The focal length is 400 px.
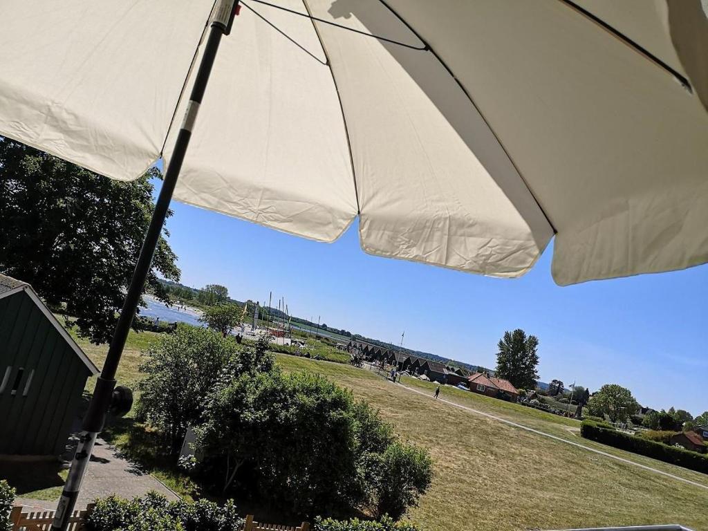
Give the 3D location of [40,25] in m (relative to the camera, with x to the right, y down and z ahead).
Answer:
(-1.58, -1.21, 2.03)

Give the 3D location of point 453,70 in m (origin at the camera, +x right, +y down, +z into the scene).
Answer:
(0.43, -0.85, 1.74)

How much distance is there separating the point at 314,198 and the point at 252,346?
829 cm

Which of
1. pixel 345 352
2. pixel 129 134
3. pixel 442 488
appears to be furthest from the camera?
pixel 345 352

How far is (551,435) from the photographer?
1171 inches

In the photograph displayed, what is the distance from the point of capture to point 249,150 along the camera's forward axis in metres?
2.47

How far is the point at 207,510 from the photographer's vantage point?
5410mm

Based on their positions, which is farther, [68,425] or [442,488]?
[442,488]

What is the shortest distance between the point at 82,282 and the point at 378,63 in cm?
1209

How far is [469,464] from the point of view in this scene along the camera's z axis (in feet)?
56.3

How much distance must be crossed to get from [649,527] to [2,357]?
9.68 meters

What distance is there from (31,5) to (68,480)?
2.20 m

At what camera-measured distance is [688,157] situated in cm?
119

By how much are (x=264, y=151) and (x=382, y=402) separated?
26.6 meters

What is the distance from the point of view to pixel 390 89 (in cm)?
209

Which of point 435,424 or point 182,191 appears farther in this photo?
point 435,424

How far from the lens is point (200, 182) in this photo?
97.6 inches

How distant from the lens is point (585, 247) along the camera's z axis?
64.0 inches

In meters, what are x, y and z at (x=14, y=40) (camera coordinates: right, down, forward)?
(-1.71, -1.13, 2.02)

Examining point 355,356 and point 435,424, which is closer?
point 435,424

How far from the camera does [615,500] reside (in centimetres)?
1631

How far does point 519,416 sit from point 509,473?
22.9m

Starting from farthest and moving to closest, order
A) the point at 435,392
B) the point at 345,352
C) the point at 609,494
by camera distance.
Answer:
the point at 345,352 → the point at 435,392 → the point at 609,494
